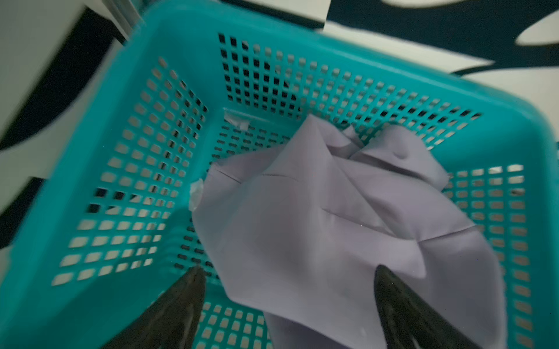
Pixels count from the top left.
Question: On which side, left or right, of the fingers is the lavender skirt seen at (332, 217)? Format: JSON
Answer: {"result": "right"}

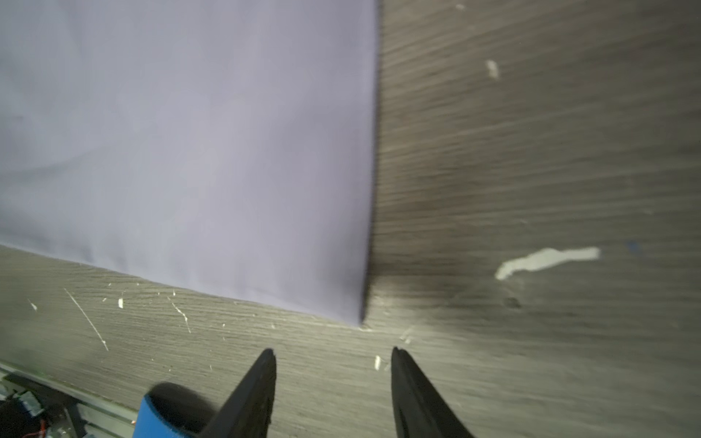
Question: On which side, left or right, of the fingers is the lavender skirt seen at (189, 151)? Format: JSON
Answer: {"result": "left"}

